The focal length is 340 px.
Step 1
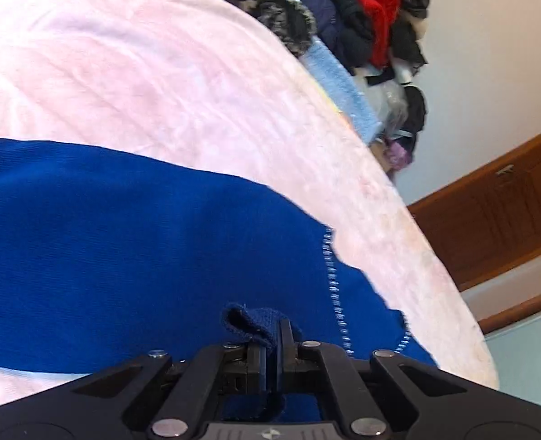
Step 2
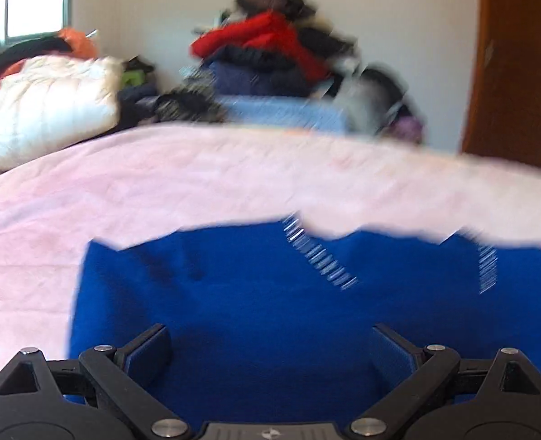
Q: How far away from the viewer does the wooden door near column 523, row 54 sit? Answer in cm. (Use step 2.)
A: 161.9 centimeters.
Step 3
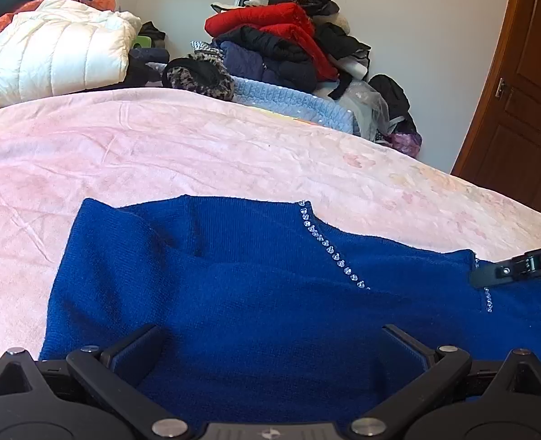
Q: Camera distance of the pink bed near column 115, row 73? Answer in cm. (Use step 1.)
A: 23.7 centimeters.
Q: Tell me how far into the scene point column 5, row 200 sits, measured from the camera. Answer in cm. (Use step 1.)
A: 12.7 centimeters.
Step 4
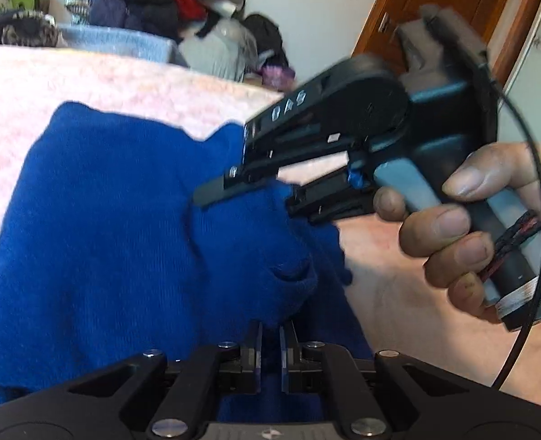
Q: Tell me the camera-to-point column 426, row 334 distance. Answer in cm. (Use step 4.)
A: 23.2 centimeters.
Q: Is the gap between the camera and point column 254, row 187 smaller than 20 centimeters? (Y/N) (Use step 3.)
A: N.
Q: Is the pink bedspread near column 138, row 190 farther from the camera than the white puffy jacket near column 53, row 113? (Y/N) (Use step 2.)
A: N.
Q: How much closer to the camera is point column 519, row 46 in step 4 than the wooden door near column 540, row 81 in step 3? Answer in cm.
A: 66.2 centimeters.
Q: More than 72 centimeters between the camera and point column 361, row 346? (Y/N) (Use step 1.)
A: N.
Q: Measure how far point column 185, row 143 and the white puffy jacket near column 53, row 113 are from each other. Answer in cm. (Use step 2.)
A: 26.9 centimeters.
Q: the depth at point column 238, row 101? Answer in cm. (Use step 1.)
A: 34.9 centimeters.
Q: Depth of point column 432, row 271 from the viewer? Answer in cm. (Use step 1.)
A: 61.6 centimeters.
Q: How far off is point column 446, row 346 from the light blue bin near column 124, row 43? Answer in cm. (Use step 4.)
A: 90.5 centimeters.
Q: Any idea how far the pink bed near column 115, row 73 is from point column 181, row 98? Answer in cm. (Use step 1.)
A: 6.6 centimeters.
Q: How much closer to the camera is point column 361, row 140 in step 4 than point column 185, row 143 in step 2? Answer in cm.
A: 32.2 centimeters.
